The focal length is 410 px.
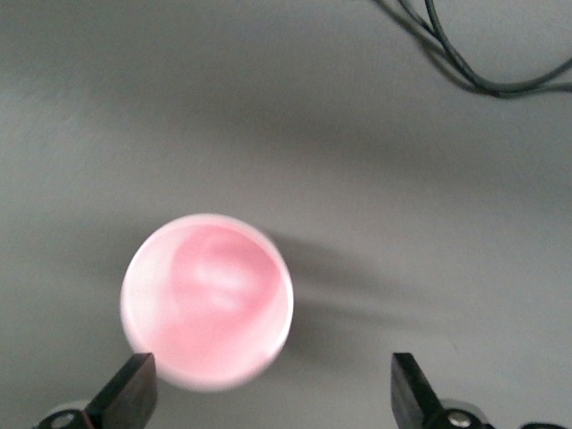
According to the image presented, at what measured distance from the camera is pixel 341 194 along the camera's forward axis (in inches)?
10.20

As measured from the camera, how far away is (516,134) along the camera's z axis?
254 mm

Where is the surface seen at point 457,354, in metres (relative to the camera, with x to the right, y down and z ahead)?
(0.113, 0.092, 0.260)

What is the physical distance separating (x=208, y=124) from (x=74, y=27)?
0.11 m

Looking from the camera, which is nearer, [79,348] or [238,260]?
[238,260]

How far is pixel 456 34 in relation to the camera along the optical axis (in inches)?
10.00

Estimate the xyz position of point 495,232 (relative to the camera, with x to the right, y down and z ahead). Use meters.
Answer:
(0.135, 0.011, 0.257)

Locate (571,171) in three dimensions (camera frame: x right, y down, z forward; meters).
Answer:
(0.183, -0.027, 0.254)

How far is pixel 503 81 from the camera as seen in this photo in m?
0.25

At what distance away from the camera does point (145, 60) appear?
261 mm

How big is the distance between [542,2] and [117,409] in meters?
0.31

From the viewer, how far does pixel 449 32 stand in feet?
0.83

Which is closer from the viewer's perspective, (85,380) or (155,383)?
(155,383)

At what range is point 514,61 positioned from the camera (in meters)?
0.25

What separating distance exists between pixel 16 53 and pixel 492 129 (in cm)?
30.9

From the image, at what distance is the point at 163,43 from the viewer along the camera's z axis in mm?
260

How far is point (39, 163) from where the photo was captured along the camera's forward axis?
0.27 m

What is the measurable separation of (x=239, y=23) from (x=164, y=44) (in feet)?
0.16

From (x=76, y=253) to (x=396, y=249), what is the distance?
0.686ft

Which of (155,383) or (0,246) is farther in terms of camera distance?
(0,246)

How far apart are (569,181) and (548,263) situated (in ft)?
0.18

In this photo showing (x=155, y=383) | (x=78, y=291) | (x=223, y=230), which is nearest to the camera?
(x=155, y=383)

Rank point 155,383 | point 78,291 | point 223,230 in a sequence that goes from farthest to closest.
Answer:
point 78,291
point 223,230
point 155,383
